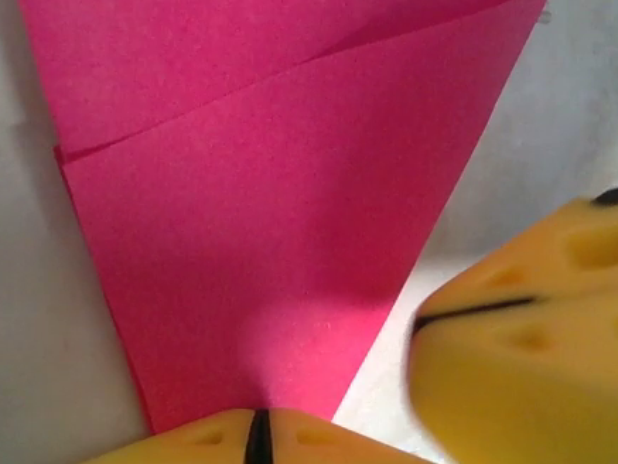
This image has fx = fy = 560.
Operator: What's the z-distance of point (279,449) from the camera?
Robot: Approximately 7.4 cm
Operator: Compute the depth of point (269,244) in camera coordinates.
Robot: Approximately 8.3 cm
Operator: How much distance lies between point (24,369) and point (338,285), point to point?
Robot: Approximately 5.1 cm
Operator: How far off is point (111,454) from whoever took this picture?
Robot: Approximately 7.1 cm
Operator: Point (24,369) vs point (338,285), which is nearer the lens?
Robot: Point (24,369)
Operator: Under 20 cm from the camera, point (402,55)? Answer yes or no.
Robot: Yes
